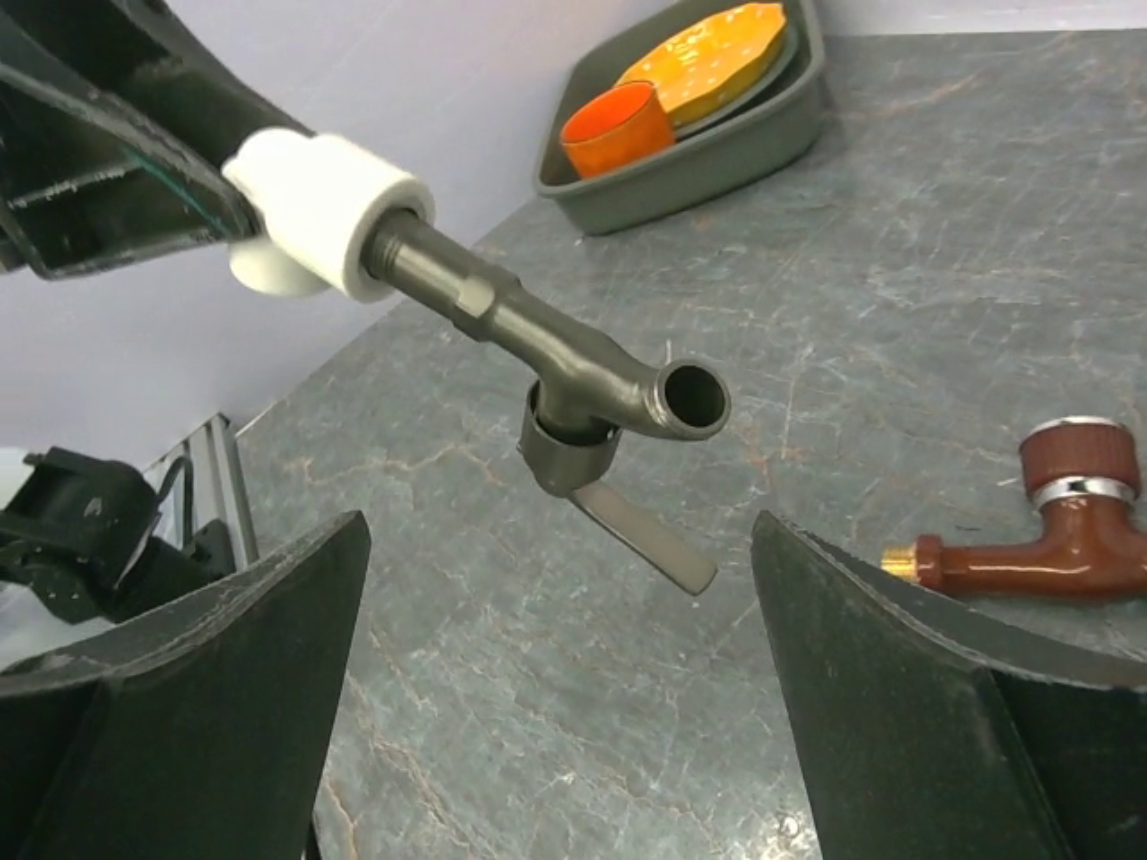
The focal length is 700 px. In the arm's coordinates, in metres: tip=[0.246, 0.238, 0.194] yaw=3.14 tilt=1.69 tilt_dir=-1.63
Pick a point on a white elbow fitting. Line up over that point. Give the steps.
White elbow fitting: at (319, 192)
Going straight down, the gripper lands at: (778, 814)
Offset right in the picture ≈ -0.038 m
Offset up in the picture ≈ 0.080 m
Picture right, in the arm's axes = (cos(yaw), sin(yaw)) = (cos(3.14), sin(3.14)) = (-1.000, 0.002)
Picture up, in the arm's axes = (-sin(yaw), cos(yaw)) = (-0.002, -1.000)
Move = offset right × picture right + offset up × picture up = -0.038 × (-1.000, 0.002) + 0.080 × (-0.002, -1.000) = (0.038, -0.080) m
Target = tip + move = (0.246, 0.238) + (0.038, -0.080) = (0.284, 0.158) m
Length of the move = √(0.038² + (-0.080)²) = 0.089 m
Lined up to begin with (within 0.02 m)? 0.089 ≥ 0.02, so no
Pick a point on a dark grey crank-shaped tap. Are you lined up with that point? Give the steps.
Dark grey crank-shaped tap: at (595, 393)
Going straight down, the gripper lands at: (778, 814)
Offset right in the picture ≈ 0.010 m, after correcting for the viewing angle (in raw pixels, the point is left of the landing spot)
Offset up in the picture ≈ 0.039 m
Picture right, in the arm's axes = (cos(yaw), sin(yaw)) = (cos(3.14), sin(3.14)) = (-1.000, 0.002)
Picture up, in the arm's axes = (-sin(yaw), cos(yaw)) = (-0.002, -1.000)
Move = offset right × picture right + offset up × picture up = 0.010 × (-1.000, 0.002) + 0.039 × (-0.002, -1.000) = (-0.010, -0.039) m
Target = tip + move = (0.246, 0.238) + (-0.010, -0.039) = (0.236, 0.199) m
Length of the move = √((-0.010)² + (-0.039)²) = 0.040 m
Lined up (within 0.02 m)? 0.040 ≥ 0.02, so no
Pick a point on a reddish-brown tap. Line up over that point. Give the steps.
Reddish-brown tap: at (1081, 466)
Going straight down, the gripper lands at: (778, 814)
Offset right in the picture ≈ 0.144 m
Offset up in the picture ≈ 0.084 m
Picture right, in the arm's axes = (cos(yaw), sin(yaw)) = (cos(3.14), sin(3.14)) = (-1.000, 0.002)
Picture up, in the arm's axes = (-sin(yaw), cos(yaw)) = (-0.002, -1.000)
Move = offset right × picture right + offset up × picture up = 0.144 × (-1.000, 0.002) + 0.084 × (-0.002, -1.000) = (-0.144, -0.084) m
Target = tip + move = (0.246, 0.238) + (-0.144, -0.084) = (0.102, 0.154) m
Length of the move = √((-0.144)² + (-0.084)²) = 0.167 m
Lined up to begin with (within 0.02 m)? 0.167 ≥ 0.02, so no
